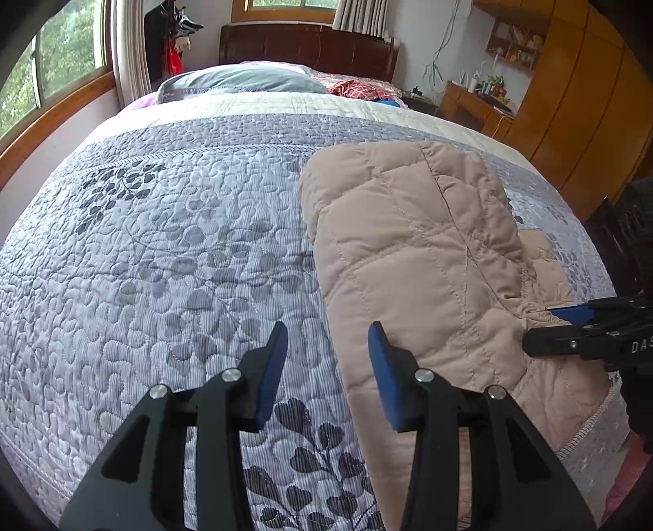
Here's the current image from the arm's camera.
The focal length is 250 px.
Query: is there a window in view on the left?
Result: yes, upper left
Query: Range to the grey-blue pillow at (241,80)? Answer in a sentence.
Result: The depth is 69.7 cm.
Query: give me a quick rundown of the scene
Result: A bedroom with a large bed covered by a grey leaf-patterned quilt, with a folded beige quilted jacket lying on it. Black gripper jaws with blue parts reach in from the bottom and right. Behind are a dark headboard, windows with trees outside, and wooden cabinetry on the right.
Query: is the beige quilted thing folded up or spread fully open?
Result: folded up
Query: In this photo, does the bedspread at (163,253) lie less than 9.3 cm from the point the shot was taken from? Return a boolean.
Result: false
